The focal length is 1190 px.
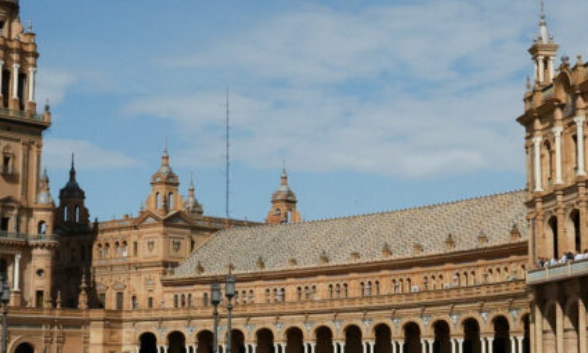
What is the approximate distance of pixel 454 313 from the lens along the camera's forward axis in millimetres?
76188

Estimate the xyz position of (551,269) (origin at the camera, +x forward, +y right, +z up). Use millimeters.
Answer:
(56611, 12377, -4461)

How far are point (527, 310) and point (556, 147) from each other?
1444cm

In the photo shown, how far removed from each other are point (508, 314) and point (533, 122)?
15426mm

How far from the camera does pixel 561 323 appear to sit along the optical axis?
186 feet

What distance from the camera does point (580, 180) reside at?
5544 centimetres

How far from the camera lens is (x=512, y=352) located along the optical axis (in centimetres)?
7219

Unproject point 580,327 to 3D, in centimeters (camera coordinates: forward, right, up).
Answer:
(5468, 1333, -702)

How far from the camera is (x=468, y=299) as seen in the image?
74.8 meters

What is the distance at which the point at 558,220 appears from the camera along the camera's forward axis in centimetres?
5797

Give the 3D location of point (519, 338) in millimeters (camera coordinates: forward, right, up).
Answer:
(69839, 13391, -9614)

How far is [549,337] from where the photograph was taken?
57894mm

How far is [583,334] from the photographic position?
179ft

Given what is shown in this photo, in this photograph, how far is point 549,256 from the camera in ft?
196
